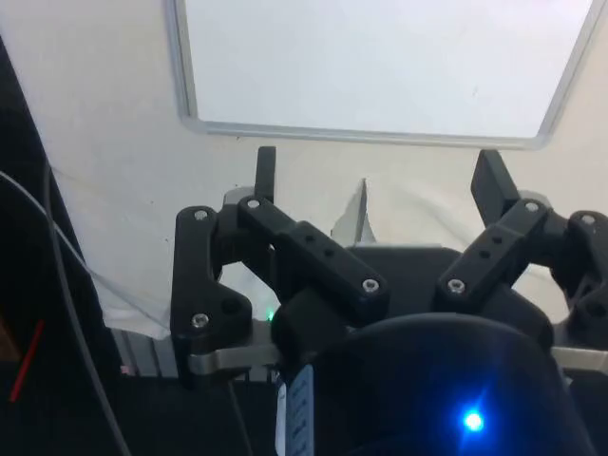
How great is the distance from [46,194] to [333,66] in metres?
0.385

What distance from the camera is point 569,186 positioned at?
68.1cm

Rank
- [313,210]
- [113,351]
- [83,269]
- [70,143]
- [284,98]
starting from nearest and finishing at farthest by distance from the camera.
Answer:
[284,98]
[70,143]
[313,210]
[83,269]
[113,351]

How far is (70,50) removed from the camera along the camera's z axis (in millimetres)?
572

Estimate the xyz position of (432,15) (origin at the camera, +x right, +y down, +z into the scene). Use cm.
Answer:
(11.5, -20.1, 52.7)

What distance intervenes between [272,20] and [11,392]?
85.8 cm

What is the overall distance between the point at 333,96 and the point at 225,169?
163 mm

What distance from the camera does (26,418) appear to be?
103.1 centimetres

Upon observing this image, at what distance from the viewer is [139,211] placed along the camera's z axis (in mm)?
736

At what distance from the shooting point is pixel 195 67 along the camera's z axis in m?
0.576

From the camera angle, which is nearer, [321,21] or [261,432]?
[321,21]

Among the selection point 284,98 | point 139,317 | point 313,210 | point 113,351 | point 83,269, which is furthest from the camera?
point 113,351

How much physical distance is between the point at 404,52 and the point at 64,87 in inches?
13.73

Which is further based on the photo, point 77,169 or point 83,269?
point 83,269

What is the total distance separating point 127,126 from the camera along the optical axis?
0.637 m

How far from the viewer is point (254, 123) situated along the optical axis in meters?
0.623

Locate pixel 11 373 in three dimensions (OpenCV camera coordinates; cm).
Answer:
(-53.5, 24.7, 106.2)

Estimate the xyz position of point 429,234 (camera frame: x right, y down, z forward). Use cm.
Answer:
(15.8, -0.5, 73.6)

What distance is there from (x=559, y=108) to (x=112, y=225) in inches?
21.61

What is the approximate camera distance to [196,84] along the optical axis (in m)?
0.589

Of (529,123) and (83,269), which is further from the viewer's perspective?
(83,269)

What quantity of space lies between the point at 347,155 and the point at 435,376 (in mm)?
566

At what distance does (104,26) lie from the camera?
55.0 centimetres
